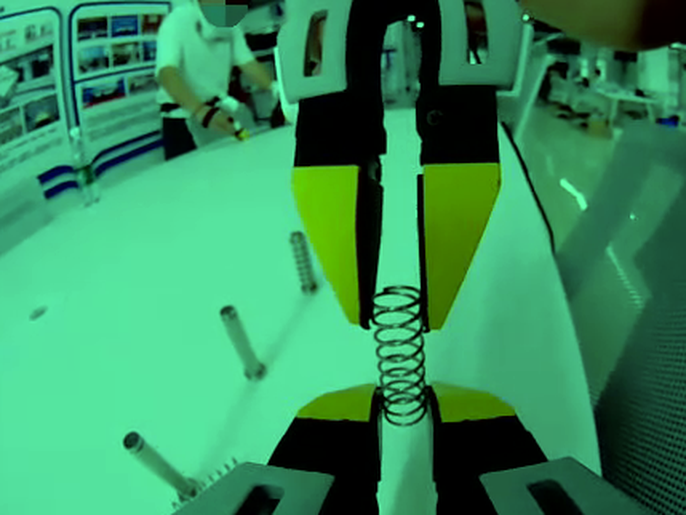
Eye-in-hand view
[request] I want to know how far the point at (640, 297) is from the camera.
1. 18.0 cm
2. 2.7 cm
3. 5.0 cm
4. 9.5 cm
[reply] 1
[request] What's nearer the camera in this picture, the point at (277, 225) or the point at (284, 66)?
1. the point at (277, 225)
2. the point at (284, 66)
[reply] 2
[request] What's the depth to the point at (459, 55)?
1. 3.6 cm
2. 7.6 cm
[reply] 2
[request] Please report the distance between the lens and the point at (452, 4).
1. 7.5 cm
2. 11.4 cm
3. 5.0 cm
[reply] 1
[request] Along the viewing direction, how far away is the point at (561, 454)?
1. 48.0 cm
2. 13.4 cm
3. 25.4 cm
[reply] 2
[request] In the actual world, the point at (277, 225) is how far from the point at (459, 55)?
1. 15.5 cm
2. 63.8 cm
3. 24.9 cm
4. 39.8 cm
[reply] 4
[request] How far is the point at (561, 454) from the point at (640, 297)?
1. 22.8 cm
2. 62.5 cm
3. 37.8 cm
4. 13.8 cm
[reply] 4
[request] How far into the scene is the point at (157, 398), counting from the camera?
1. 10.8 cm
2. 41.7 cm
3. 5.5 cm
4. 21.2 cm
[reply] 4
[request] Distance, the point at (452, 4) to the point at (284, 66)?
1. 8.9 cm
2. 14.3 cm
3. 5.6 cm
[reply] 3
